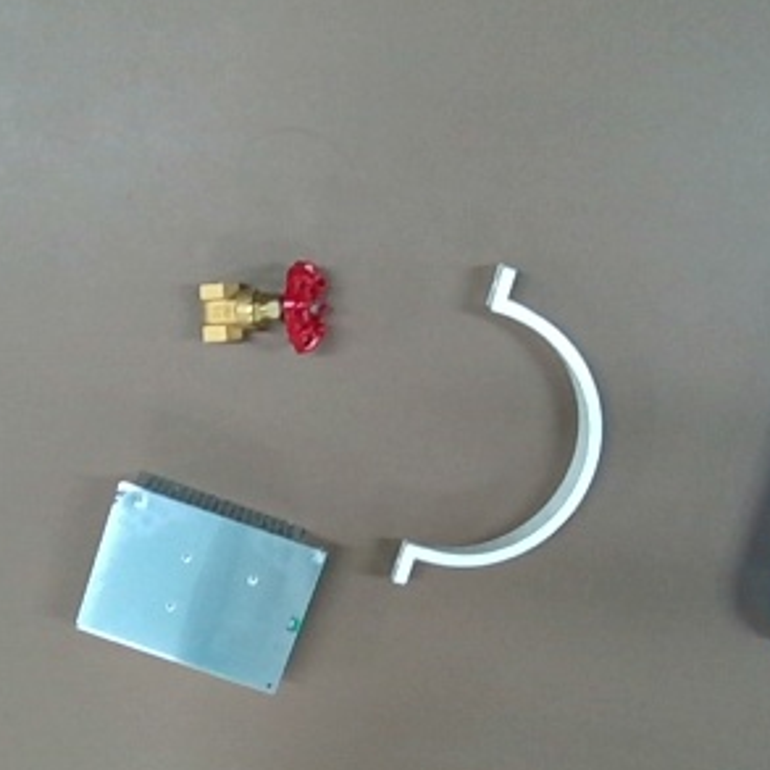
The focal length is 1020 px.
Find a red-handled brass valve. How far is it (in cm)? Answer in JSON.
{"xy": [237, 308], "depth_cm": 58.8}
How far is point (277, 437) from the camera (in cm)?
62.8
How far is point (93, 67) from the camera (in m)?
0.588
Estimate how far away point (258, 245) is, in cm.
60.4
